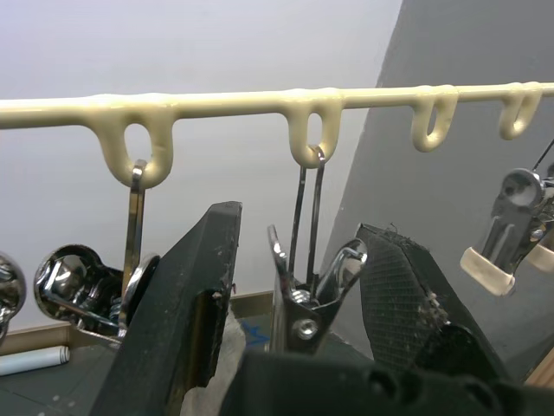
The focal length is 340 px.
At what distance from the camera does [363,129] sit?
0.933m

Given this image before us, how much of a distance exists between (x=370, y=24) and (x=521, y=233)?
32.72 inches

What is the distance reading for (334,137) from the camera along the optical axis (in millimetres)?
117

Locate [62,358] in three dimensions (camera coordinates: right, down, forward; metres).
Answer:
(-0.525, 0.363, 0.825)

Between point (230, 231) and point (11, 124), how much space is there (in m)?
0.056

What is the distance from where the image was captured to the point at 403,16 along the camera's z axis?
0.816 m

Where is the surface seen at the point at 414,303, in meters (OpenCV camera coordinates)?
(0.030, 0.020, 0.073)

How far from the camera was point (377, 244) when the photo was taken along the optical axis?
9.4cm

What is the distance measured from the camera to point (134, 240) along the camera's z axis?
11.2 centimetres

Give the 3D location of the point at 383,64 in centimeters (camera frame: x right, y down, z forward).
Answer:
(28.2, -38.6, 89.6)

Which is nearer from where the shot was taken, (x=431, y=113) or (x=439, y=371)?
(x=439, y=371)

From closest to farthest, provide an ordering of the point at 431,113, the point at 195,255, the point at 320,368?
the point at 320,368 < the point at 195,255 < the point at 431,113

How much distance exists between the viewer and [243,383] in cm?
5.2

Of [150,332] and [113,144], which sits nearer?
[150,332]

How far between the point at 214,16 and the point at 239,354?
2.412ft

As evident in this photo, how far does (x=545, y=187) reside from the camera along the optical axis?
0.112 m

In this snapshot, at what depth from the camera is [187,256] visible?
76 millimetres

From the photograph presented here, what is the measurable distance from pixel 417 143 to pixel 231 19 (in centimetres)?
66.4

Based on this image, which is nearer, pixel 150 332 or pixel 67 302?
pixel 150 332

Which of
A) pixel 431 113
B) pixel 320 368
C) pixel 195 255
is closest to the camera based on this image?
pixel 320 368

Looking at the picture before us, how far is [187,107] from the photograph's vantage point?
0.098 meters

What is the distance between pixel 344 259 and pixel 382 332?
0.070ft

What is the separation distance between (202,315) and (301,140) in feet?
0.220
